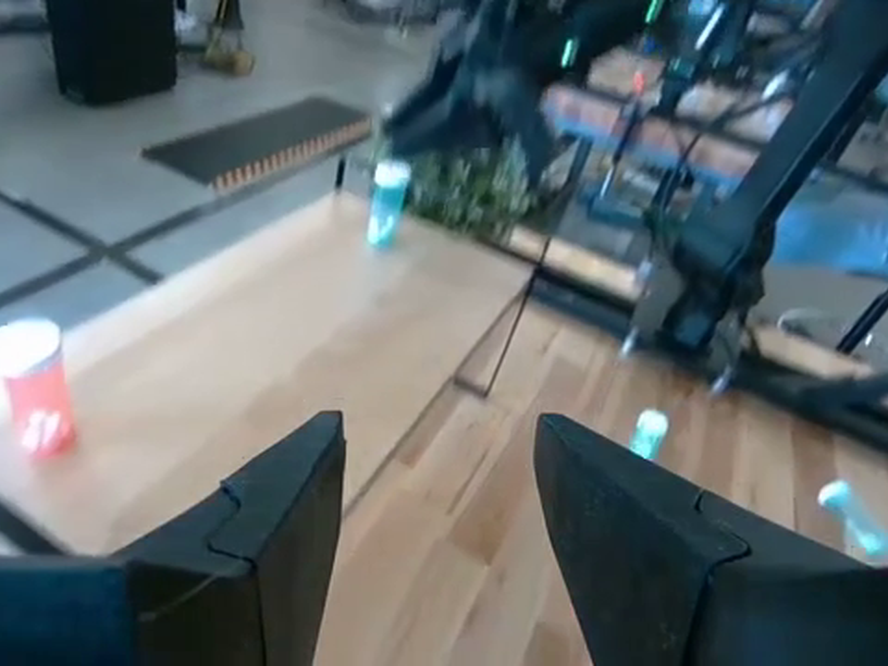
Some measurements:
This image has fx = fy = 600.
remaining stroke from the jaw tips to the white cap at (24, 341) = 5.4 inches.
lateral correction for the white cap at (24, 341) = Left.
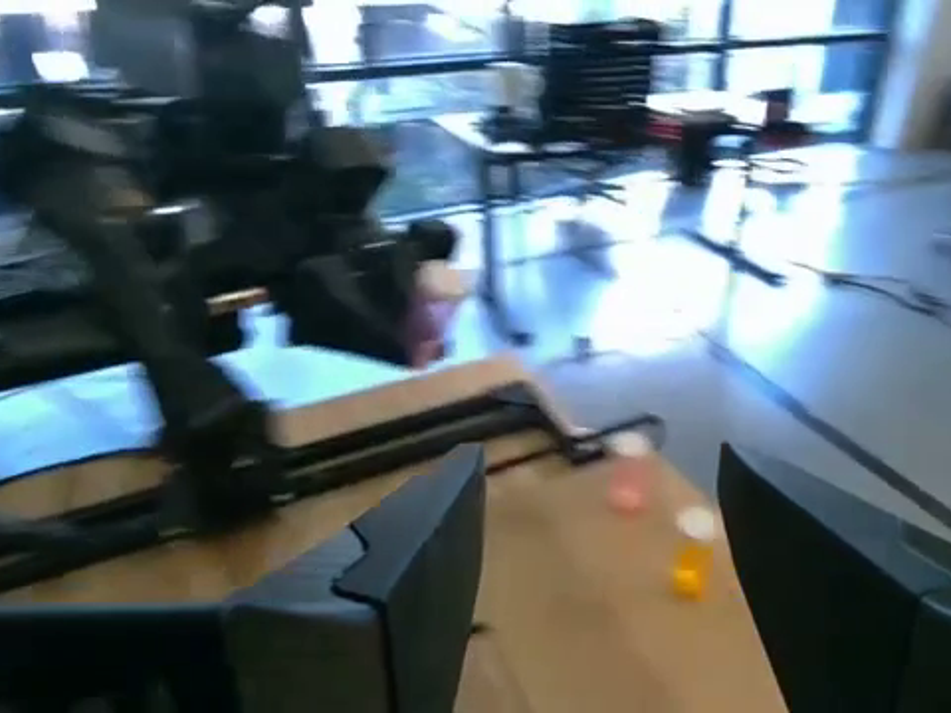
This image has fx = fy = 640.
remaining stroke from the jaw tips to the white cap at (694, 521) = 9.6 inches.
lateral correction for the white cap at (694, 521) = Right.
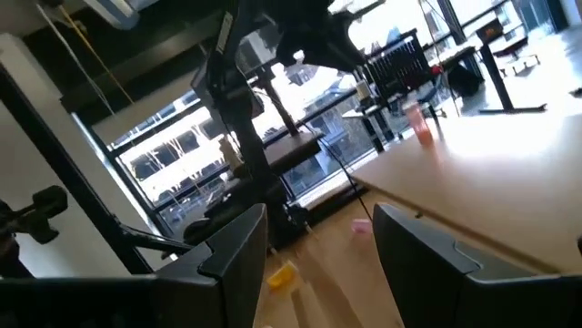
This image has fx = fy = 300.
remaining stroke from the jaw tips to the bottle at (413, 109) = 15.1 inches.
lateral correction for the bottle at (413, 109) = Right.
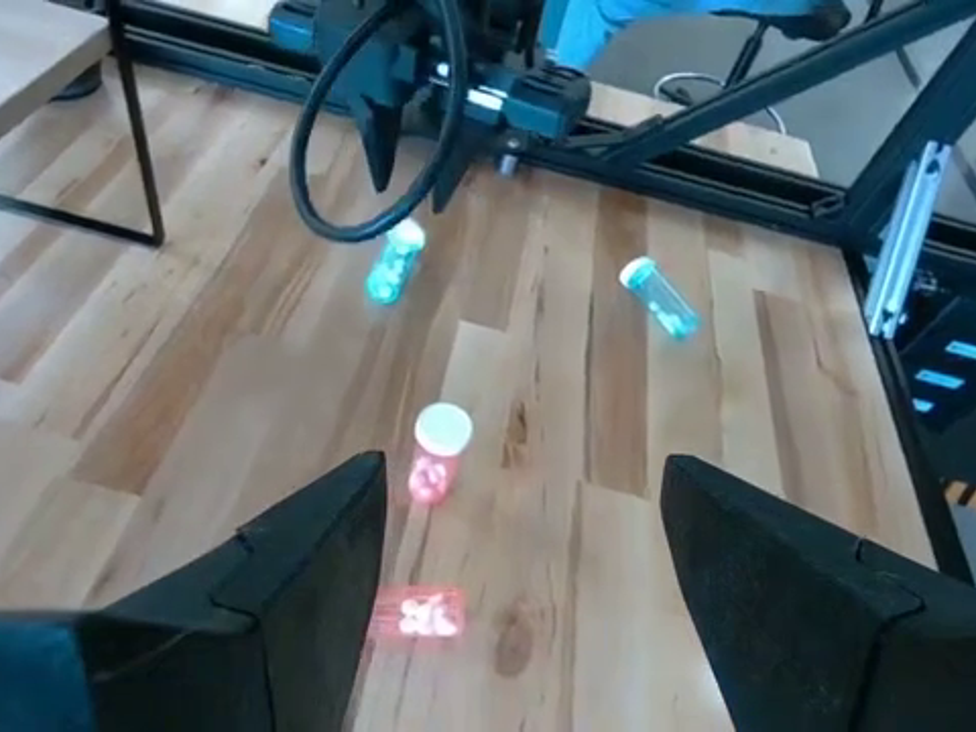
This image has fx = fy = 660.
remaining stroke from the jaw tips to the pink bottle at (444, 425) = 7.6 inches.
lateral correction for the pink bottle at (444, 425) = Left.
